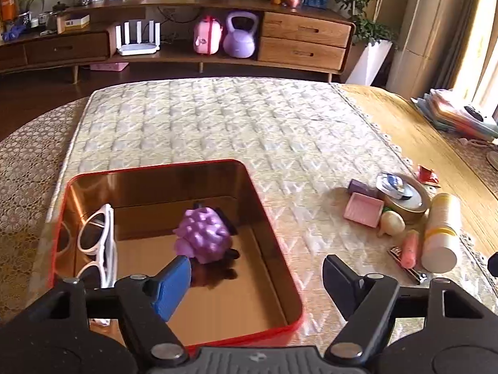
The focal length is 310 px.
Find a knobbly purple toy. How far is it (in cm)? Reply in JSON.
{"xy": [204, 237], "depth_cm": 25.3}
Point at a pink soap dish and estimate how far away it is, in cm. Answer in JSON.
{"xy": [363, 209], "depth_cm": 36.4}
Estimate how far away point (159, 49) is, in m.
1.61
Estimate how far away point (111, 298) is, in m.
0.09
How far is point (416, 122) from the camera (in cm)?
60.0
